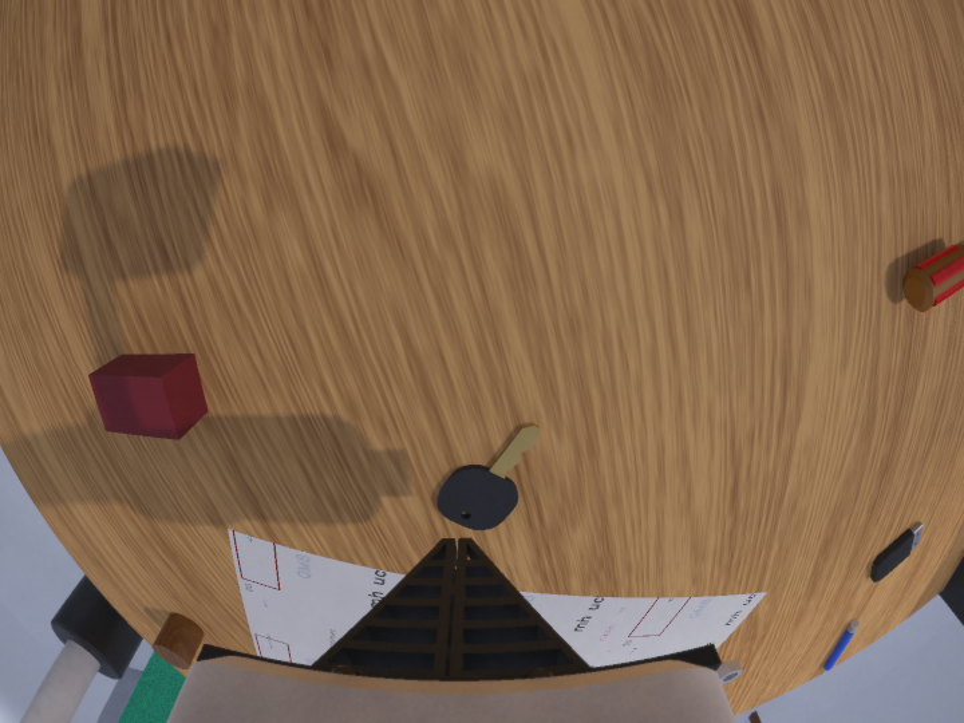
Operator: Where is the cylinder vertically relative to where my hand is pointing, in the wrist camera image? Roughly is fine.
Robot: 14 cm down
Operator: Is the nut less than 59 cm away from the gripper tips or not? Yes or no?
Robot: yes
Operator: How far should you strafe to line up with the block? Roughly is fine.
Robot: 11 cm left
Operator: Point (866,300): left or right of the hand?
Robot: right
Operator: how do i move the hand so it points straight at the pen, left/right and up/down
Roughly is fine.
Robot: 34 cm right, 24 cm down
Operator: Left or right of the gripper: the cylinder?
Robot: left
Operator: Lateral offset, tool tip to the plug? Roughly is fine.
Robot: 31 cm right
